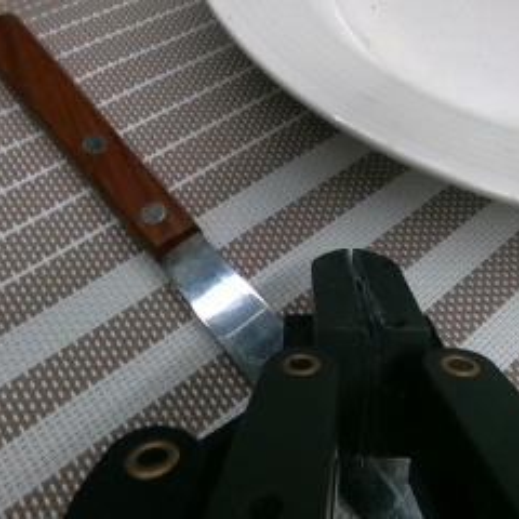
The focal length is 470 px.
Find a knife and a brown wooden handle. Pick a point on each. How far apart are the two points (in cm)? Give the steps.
Knife: pixel (234, 312), depth ~ 10.9 cm
Brown wooden handle: pixel (1, 40), depth ~ 13.7 cm
Difference in the image plane ~ 10.7 cm
Depth difference = 13.7 - 10.9 = 2.8 cm
Distance = sqrt(difference in the image plane**2 + depth difference**2) = sqrt(10.7**2 + 2.8**2) = 11.1 cm
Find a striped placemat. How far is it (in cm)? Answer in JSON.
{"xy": [33, 349], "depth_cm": 10.4}
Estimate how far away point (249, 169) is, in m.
0.131
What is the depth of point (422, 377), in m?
0.068
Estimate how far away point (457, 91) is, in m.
0.142
